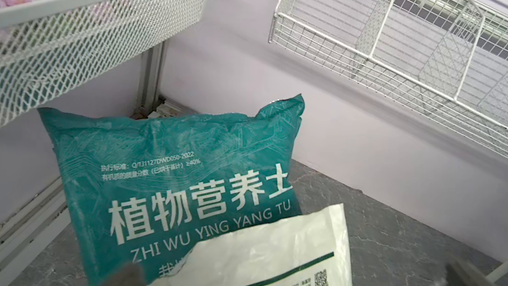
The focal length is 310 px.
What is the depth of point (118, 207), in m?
0.23
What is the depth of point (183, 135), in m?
0.28
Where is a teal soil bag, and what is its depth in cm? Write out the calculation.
Position in the image: (165, 182)
Endpoints: (66, 197), (291, 186)
Size in the image = √((291 - 66)² + (197 - 186)²) = 225 px
Real size ≈ 17.5 cm
Distance from the camera = focal length × real size / size in the image = 310 × 17.5 / 225 = 24.1 cm
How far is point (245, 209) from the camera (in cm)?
28.0
